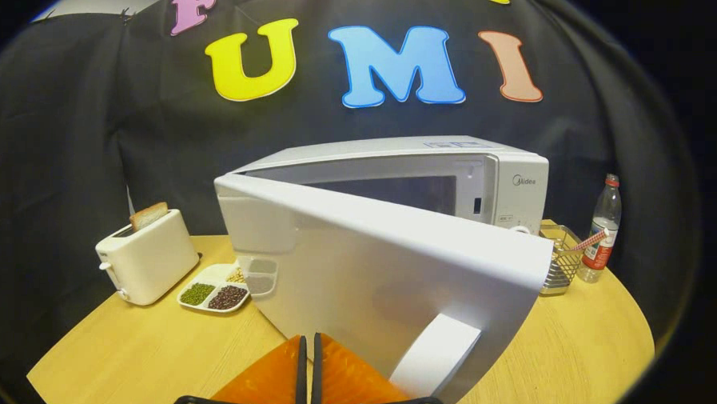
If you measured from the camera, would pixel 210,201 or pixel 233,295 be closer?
pixel 233,295

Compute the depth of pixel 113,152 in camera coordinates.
61.4 centimetres

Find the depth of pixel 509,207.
25.4 centimetres

